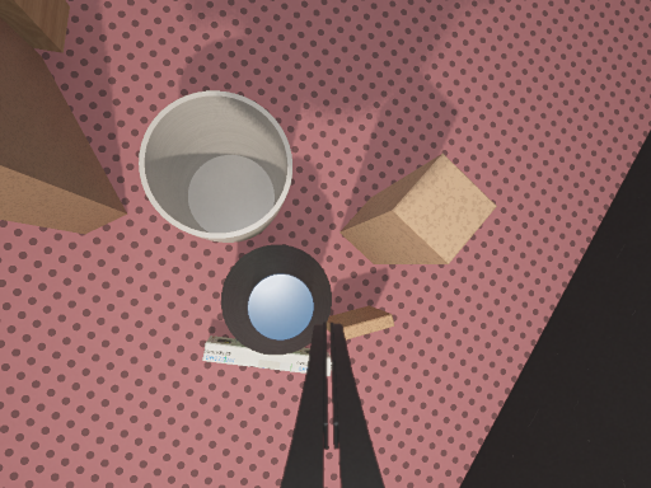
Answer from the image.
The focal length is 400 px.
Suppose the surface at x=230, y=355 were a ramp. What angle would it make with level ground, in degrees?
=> 0
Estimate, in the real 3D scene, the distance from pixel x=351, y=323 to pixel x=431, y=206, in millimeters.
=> 110
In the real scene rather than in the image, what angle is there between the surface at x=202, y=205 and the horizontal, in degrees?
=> 0
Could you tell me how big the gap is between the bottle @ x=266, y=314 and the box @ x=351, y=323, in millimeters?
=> 15
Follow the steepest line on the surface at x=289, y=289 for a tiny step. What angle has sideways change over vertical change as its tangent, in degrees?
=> 90
